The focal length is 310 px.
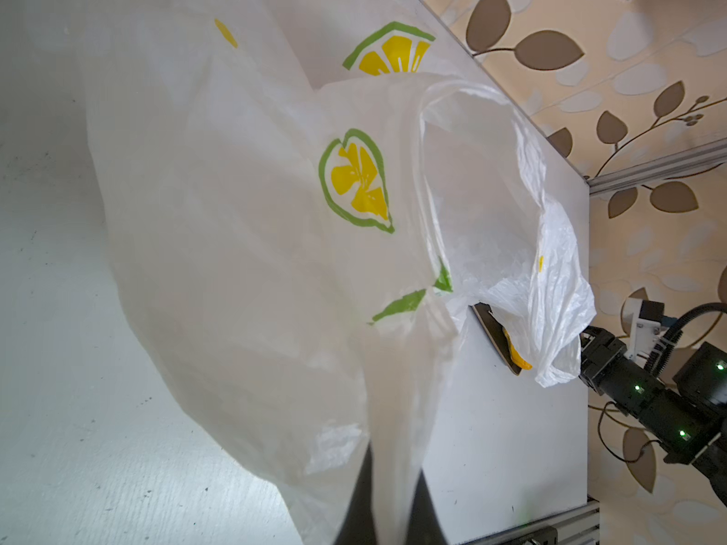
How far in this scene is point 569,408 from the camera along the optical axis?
59.3 cm

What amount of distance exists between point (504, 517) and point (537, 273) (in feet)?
1.464

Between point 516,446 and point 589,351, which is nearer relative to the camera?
point 589,351

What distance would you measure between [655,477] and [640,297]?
353 millimetres

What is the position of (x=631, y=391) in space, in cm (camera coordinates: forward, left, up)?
(35.8, -34.3, -14.3)

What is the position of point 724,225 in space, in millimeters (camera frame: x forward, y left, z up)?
(564, -754, 92)

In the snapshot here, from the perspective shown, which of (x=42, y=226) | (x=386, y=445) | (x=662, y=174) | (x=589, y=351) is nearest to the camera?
(x=386, y=445)

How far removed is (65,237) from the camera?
9.25 inches

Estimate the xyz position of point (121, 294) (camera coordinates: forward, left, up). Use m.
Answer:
(0.239, 0.172, -0.015)

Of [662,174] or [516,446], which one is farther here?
[662,174]

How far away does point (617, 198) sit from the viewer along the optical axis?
29.52 inches

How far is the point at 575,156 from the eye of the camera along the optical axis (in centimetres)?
71.8

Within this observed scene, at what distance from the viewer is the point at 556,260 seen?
0.658 feet

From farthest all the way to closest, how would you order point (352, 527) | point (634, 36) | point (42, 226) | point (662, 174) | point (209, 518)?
point (662, 174)
point (634, 36)
point (209, 518)
point (42, 226)
point (352, 527)

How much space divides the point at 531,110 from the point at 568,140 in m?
0.137

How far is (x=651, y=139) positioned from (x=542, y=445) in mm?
658

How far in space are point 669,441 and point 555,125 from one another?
1.961ft

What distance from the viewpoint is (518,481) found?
0.476 m

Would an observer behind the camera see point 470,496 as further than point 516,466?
No

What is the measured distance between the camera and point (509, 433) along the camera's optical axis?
47.7 centimetres

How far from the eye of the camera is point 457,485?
1.331 ft

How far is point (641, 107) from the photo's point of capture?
559mm

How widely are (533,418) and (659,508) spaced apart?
34.6 centimetres
